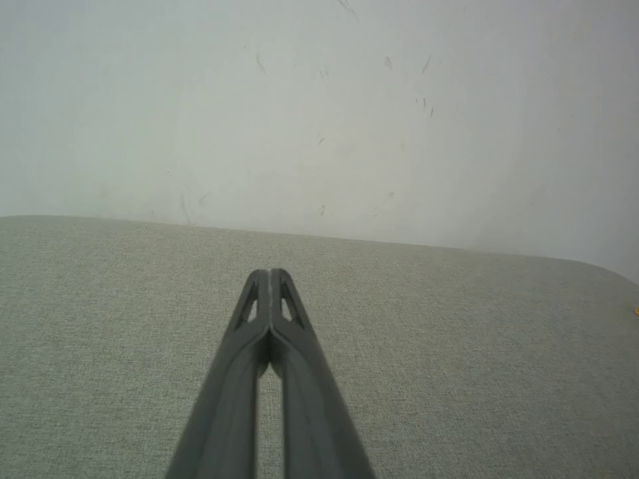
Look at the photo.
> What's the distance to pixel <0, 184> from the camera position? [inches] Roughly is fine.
20 in
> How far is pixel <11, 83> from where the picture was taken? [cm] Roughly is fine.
44 cm
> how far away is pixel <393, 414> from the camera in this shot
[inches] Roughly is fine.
9 in
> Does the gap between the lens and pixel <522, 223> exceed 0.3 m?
yes
